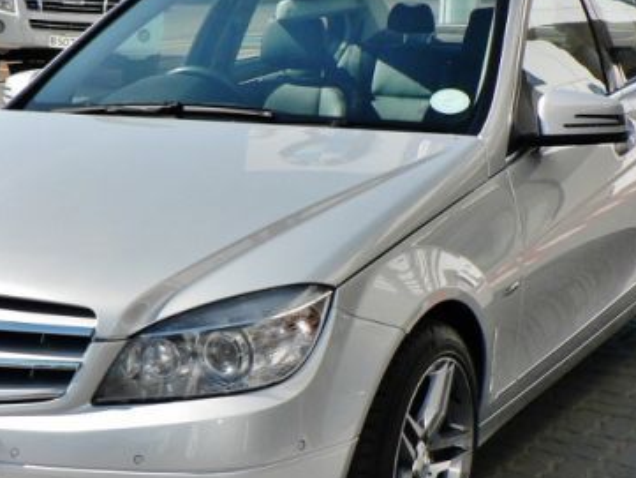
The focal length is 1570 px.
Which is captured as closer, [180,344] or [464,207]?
[180,344]

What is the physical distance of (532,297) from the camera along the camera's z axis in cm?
446

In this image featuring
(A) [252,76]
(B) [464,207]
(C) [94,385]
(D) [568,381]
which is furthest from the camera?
(D) [568,381]

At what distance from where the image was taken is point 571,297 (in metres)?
4.82

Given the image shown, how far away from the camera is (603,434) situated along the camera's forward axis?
5340 mm

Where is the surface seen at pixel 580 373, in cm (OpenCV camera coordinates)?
(101, 51, 607)

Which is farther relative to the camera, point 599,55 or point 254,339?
point 599,55

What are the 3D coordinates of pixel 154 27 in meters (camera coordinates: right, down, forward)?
(-0.55, -0.71, 5.28)

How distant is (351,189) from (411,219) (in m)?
0.19

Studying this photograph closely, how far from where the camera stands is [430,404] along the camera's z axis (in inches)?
152

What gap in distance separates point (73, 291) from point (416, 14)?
6.08ft

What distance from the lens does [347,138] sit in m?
4.38

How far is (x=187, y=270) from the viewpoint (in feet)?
11.4

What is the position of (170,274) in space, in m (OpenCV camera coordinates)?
(-0.33, 0.08, 3.44)

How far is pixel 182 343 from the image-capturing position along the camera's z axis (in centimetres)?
335

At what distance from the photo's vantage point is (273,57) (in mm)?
4841

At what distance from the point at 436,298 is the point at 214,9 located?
178cm

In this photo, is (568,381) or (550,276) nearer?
(550,276)

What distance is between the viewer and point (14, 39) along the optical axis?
15616 millimetres

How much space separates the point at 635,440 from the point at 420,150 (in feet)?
5.33

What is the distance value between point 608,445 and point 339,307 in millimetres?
2066

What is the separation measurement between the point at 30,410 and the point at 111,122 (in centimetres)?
147

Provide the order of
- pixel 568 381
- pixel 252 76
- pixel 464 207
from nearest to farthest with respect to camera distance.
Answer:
pixel 464 207 < pixel 252 76 < pixel 568 381
